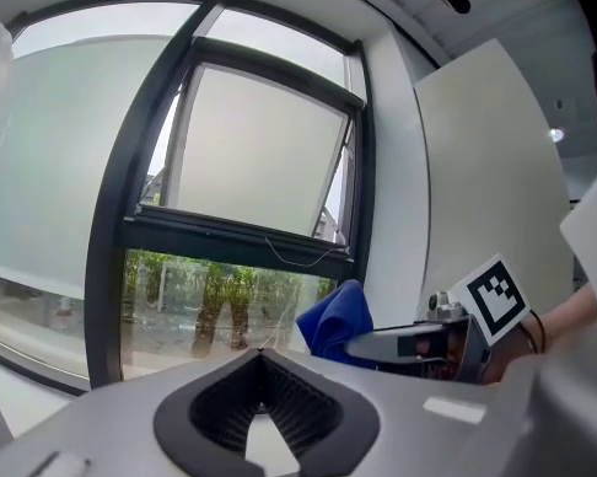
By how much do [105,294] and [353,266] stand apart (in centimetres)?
89.9

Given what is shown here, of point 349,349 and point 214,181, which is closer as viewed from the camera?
point 349,349

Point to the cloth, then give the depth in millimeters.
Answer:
(337, 315), 163 millimeters

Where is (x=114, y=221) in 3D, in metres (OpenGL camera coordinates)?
(-0.505, 0.064, -0.369)

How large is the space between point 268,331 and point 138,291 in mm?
578

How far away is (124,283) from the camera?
17.84 inches

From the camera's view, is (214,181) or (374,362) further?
(214,181)

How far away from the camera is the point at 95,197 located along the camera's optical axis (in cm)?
39.4

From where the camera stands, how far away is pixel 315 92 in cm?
81.5

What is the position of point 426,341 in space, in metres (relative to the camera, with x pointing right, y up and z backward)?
(0.125, -0.091, -0.148)

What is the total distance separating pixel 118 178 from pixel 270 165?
24.59 inches

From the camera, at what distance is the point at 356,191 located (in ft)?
2.673

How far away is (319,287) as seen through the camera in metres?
0.885

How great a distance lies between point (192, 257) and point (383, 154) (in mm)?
893

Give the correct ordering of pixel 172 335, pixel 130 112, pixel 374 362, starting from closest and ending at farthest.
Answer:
pixel 374 362, pixel 130 112, pixel 172 335

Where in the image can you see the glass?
[202,306]

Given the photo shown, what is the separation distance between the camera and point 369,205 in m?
0.806

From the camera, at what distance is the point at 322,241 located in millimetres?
717

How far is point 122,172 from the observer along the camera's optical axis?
1.248 ft
